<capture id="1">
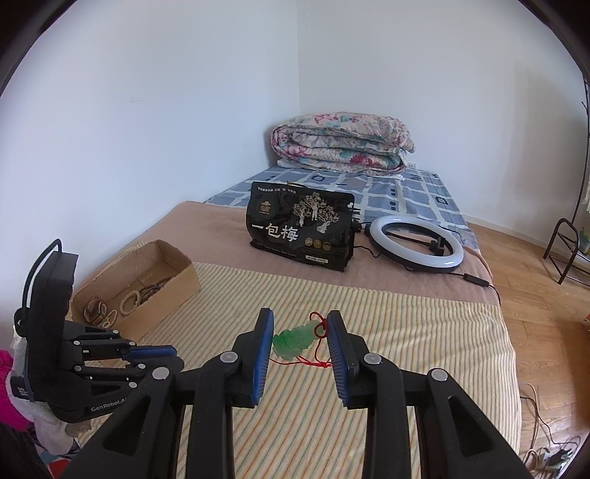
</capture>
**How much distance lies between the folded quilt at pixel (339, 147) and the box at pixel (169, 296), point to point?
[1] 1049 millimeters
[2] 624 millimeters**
1

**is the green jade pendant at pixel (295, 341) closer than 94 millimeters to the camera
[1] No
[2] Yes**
1

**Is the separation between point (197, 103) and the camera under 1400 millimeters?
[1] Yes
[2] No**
1

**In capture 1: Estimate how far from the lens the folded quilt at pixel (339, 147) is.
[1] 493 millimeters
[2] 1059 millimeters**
2

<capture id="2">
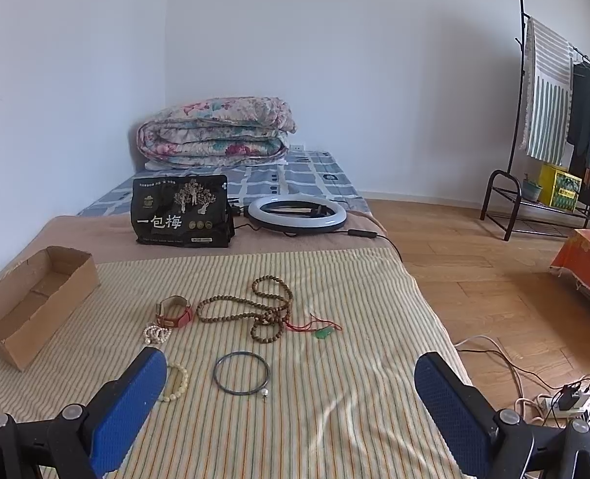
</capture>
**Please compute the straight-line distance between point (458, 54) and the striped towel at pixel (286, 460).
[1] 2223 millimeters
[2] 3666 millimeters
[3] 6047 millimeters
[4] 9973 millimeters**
1

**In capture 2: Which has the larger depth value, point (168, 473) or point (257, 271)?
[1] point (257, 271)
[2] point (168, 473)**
1

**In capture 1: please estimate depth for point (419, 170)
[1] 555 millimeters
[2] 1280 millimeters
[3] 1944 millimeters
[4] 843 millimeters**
2

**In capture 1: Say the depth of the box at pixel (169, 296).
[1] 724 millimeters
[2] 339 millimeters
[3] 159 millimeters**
2

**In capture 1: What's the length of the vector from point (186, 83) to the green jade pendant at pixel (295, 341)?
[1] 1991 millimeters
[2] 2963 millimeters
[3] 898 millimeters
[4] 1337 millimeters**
3

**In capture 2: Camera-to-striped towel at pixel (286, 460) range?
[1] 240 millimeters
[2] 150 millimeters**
1

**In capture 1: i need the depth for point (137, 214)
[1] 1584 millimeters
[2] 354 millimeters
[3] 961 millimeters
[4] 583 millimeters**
4

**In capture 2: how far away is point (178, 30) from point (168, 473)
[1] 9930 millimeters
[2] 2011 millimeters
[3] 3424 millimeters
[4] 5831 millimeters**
2

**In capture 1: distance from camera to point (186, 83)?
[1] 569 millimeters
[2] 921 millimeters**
1

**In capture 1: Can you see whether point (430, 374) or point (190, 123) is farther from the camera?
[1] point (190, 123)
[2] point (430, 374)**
1

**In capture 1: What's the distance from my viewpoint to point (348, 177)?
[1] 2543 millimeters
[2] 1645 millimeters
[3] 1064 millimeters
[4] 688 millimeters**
3

